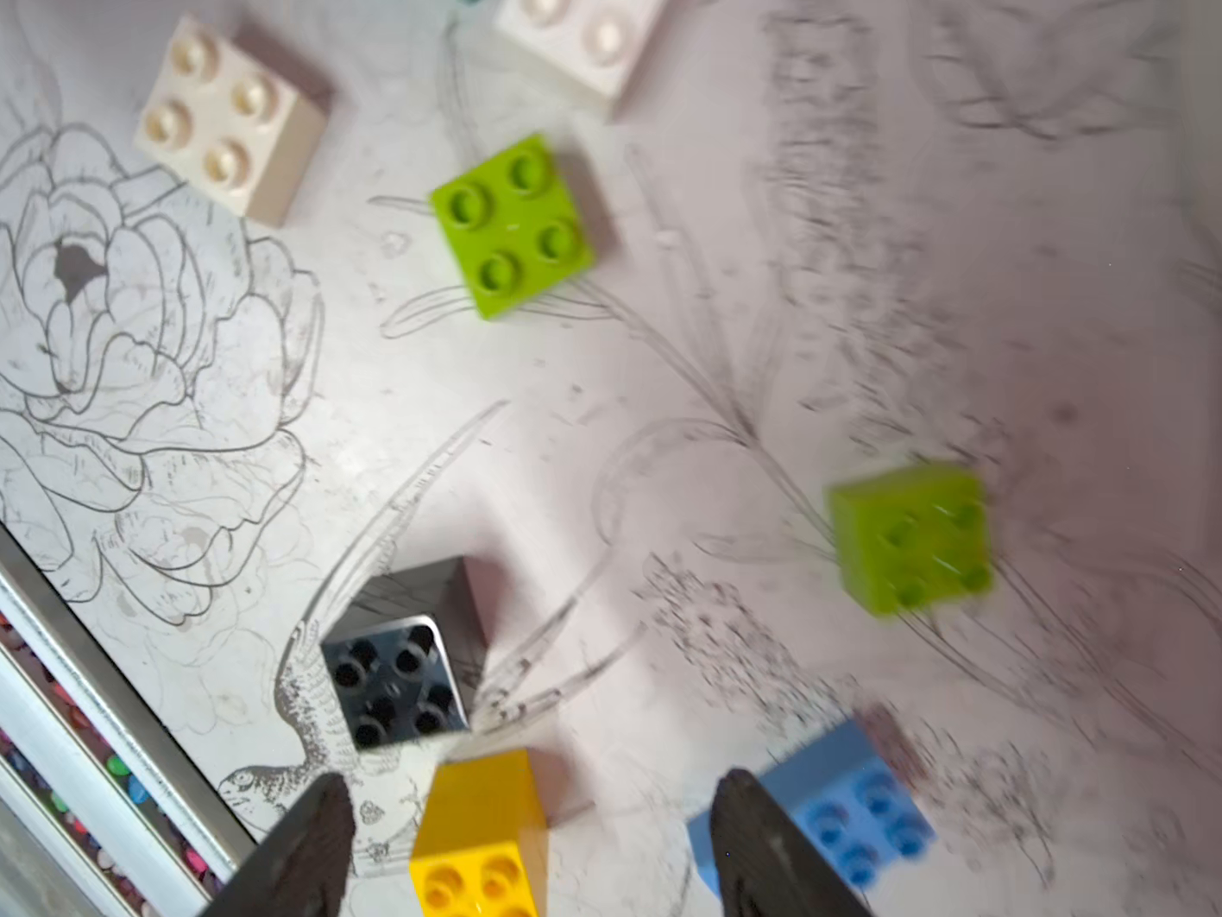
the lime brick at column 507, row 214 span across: 31 mm
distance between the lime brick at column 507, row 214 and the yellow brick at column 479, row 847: 155 mm
